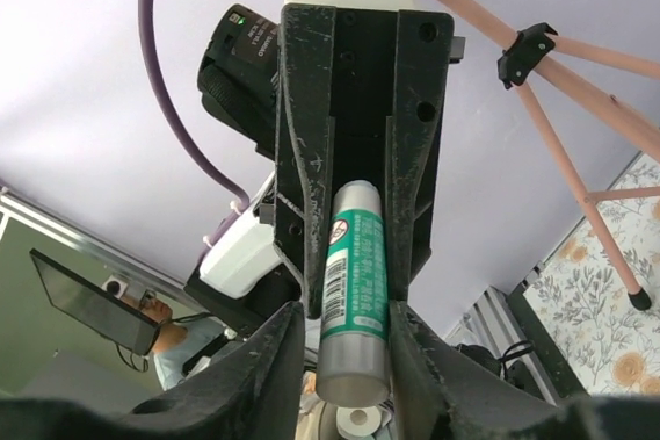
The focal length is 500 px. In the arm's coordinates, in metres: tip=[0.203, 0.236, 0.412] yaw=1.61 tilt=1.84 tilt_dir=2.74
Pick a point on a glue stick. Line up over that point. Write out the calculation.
Glue stick: at (352, 368)
Going straight down, the gripper lands at: (345, 307)
Gap right in the picture ≈ -0.002 m
Gap up in the picture ≈ -0.026 m
Picture right, in the arm's axes = (cos(yaw), sin(yaw)) = (cos(1.61), sin(1.61)) = (-0.039, 0.999)
Picture up, in the arm's axes = (-sin(yaw), cos(yaw)) = (-0.999, -0.039)
Move = gap right × picture right + gap up × picture up = -0.002 × (-0.039, 0.999) + (-0.026) × (-0.999, -0.039) = (0.026, -0.001) m
Target = tip + move = (0.203, 0.236) + (0.026, -0.001) = (0.229, 0.235) m
Distance to move = √(0.026² + (-0.001)²) = 0.026 m
Lined up before the move (within 0.02 m)? 0.026 ≥ 0.02, so no
